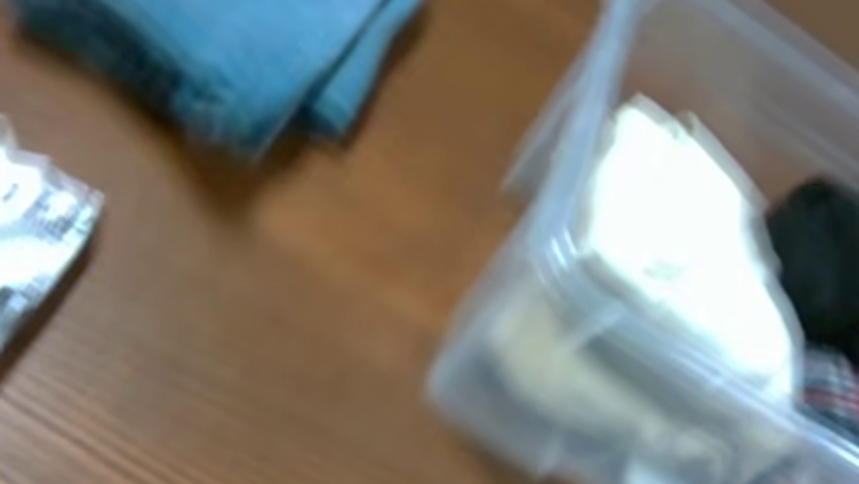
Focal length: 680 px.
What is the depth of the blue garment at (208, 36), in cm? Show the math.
Actual size ≈ 19.7 cm
Edges: (32, 36), (393, 36)
Size in pixels = 393 − 32 = 361 px
Distance = focal length × actual size ÷ size in pixels = 680 × 19.7 ÷ 361 = 37.1 cm
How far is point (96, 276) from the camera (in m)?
0.291
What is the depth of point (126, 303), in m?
0.290
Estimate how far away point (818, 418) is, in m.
0.346
